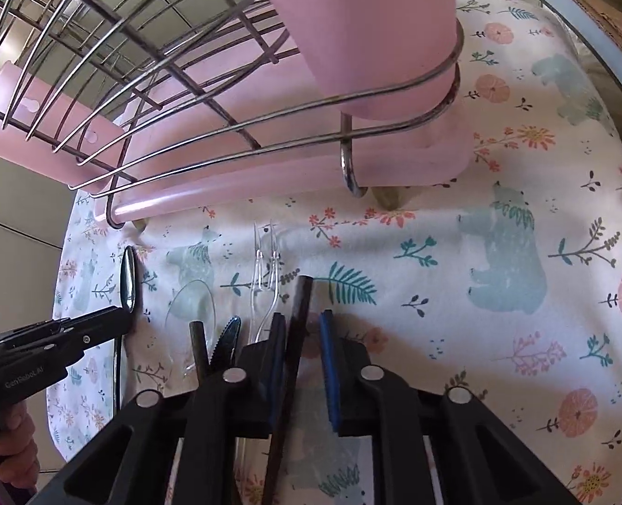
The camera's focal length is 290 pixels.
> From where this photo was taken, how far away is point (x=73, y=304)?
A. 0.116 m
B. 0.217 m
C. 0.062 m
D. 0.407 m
B.
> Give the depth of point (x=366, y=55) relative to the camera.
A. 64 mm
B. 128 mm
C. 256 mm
A.
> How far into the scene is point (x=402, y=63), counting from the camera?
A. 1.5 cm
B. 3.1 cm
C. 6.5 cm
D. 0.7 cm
C.
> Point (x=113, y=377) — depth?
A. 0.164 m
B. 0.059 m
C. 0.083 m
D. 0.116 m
A.
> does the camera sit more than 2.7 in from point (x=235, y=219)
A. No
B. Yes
B.
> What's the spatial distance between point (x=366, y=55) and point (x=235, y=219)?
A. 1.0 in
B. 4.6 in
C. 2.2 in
B.
